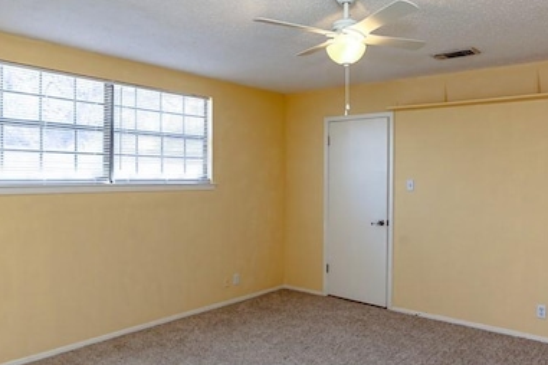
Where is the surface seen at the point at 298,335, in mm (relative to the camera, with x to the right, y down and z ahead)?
(221, 1364, 4082)

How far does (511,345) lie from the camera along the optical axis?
3811 millimetres

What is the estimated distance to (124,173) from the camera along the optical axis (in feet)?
13.8

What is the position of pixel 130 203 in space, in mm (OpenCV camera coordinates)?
(-1297, 190, 4207)

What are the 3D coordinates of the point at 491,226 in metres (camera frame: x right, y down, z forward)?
(2.04, 0.41, 4.23)

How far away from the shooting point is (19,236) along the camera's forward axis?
3525 millimetres

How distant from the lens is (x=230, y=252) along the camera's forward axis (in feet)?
16.9

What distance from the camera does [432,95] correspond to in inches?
184

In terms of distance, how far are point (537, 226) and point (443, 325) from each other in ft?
4.18

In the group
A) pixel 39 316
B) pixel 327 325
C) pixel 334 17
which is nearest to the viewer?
pixel 334 17

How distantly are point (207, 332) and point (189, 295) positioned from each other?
64 cm

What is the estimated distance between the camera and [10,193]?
3465 mm

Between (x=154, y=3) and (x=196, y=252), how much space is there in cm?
268

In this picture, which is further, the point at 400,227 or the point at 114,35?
the point at 400,227

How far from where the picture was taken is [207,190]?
4.90 m

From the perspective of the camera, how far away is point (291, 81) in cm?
495

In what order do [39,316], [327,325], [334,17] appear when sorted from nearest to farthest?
1. [334,17]
2. [39,316]
3. [327,325]

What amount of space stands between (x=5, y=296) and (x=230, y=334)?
1.81m

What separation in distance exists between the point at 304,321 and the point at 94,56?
10.1ft

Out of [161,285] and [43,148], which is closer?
[43,148]

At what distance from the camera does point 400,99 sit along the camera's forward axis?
16.0ft

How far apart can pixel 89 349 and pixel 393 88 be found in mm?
3844

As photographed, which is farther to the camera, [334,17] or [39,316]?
[39,316]
